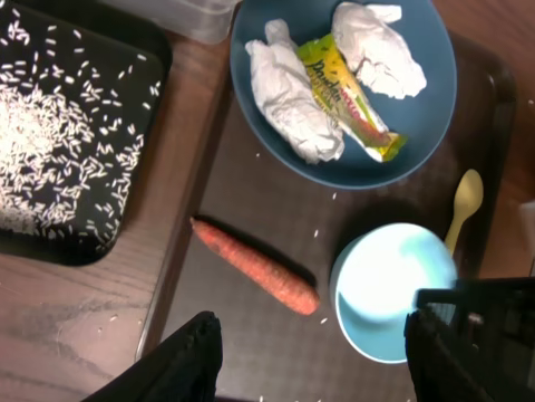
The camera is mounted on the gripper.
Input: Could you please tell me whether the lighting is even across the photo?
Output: No, it's uneven, with bright highlights and shadows.
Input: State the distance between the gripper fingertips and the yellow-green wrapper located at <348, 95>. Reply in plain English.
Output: The gap between the jaw tips and the yellow-green wrapper located at <348, 95> is about 274mm.
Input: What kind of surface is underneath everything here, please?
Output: It looks like a brown wooden surface with visible grain.
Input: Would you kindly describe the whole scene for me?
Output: A dark tray holds a carrot, a light blue bowl or cup, a yellowish spoon and a larger blue bowl containing crumpled white paper or tissue and a yellow-green wrapper. To the left, a black tray is covered with scattered white grains that look like rice. Dark gripper parts are visible along the bottom of the view.
